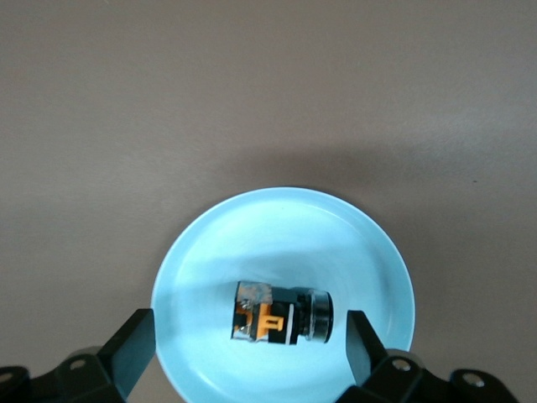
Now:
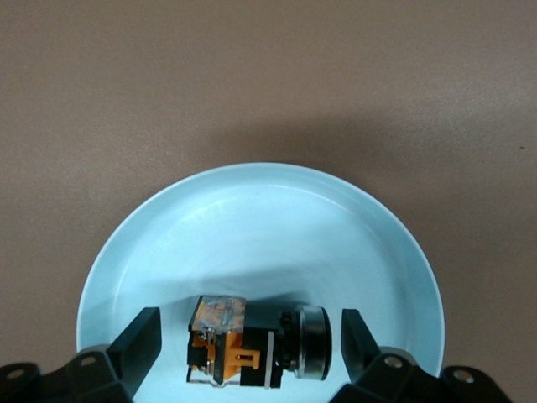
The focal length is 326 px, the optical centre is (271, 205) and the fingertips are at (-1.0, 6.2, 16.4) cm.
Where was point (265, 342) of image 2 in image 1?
[287, 311]
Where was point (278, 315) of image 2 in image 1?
[295, 295]
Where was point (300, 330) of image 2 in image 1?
[311, 307]
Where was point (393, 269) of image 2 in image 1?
[380, 266]
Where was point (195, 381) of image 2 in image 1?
[237, 338]
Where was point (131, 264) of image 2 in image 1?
[189, 258]
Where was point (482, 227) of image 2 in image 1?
[445, 238]
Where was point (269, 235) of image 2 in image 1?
[290, 238]
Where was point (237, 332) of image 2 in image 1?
[268, 304]
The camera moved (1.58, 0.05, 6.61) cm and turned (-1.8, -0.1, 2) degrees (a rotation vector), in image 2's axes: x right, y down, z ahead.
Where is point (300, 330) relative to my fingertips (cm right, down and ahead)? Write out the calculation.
Same point in image 1: (311, 307)
Lens distortion: small
Without the rotation = (311, 307) rotated by (1.8, 0.1, -2) degrees = (315, 294)
Parallax in y = 294 - 330 = -36 px
Pixels from centre = 294 - 205 = 89 px
Depth = (focal length * move down - pixels from centre * move ahead) / parallax = (326 * 0.05 - 89 * 6.61) / (-36) = (16.3 - 588.29) / (-36) = -571.99 / (-36) = 15.9 cm
Right of the camera = (x - centre x) * depth / focal length = (300 - 271) * 15.9 / 326 = 1.4 cm
Down from the camera = (y - centre y) * depth / focal length = (330 - 205) * 15.9 / 326 = 6.1 cm
From the fingertips = (right, down, depth) - fingertips = (1.4, 6.1, 15.9) - (-1.0, 6.2, 16.4) = (2.4, -0.1, -0.5) cm
Would the fingertips close on that exact spot? maybe
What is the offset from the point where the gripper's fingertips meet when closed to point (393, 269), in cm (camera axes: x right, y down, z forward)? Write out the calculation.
Same point in image 1: (380, 266)
Lens distortion: small
Without the rotation = (380, 266) rotated by (1.8, 0.1, -2) degrees = (382, 252)
Parallax in y = 252 - 269 = -17 px
Pixels from centre = 252 - 205 = 47 px
Depth = (focal length * move down - pixels from centre * move ahead) / parallax = (326 * 0.05 - 47 * 6.61) / (-17) = (16.3 - 310.67) / (-17) = -294.37 / (-17) = 17.3 cm
Right of the camera = (x - centre x) * depth / focal length = (393 - 271) * 17.3 / 326 = 6.5 cm
Down from the camera = (y - centre y) * depth / focal length = (269 - 205) * 17.3 / 326 = 3.4 cm
From the fingertips = (right, down, depth) - fingertips = (6.5, 3.4, 17.3) - (-1.0, 6.2, 16.4) = (7.5, -2.8, 0.9) cm
Would the fingertips close on that exact spot? no
